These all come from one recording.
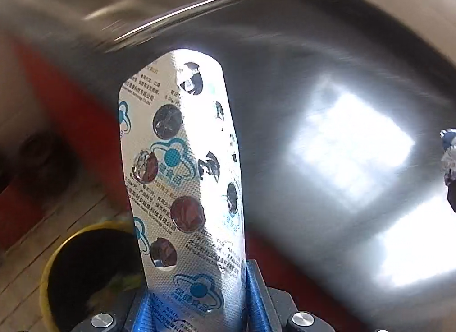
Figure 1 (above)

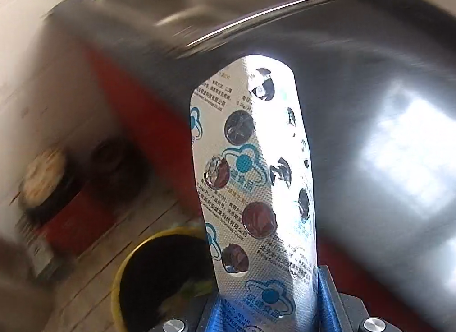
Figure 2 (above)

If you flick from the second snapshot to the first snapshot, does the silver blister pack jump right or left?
Left
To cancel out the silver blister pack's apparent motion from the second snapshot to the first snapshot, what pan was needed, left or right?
Left
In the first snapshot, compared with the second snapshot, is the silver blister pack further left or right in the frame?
Left
